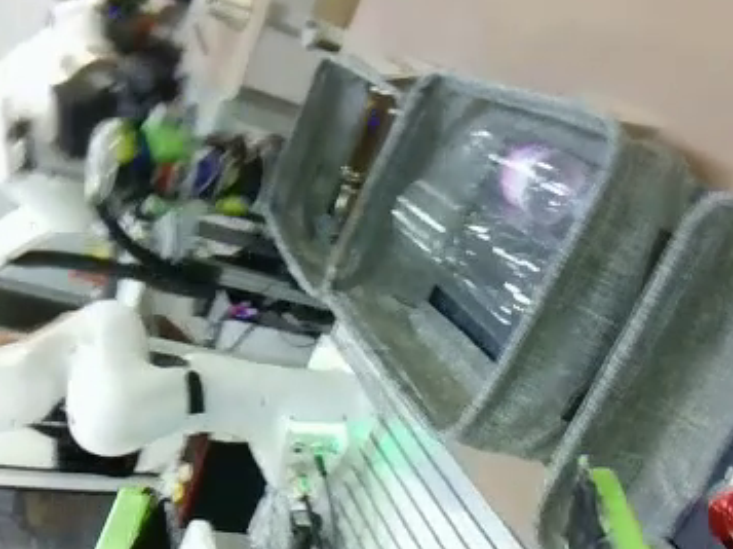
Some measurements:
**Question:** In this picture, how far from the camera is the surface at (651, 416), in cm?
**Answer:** 40.2 cm

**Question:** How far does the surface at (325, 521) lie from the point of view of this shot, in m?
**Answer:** 1.039 m

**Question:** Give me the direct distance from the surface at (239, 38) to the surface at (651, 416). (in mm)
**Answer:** 1930 mm

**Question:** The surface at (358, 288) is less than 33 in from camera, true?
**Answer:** yes

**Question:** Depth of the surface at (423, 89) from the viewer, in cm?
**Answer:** 63.7 cm

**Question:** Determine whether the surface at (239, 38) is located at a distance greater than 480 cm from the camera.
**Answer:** no

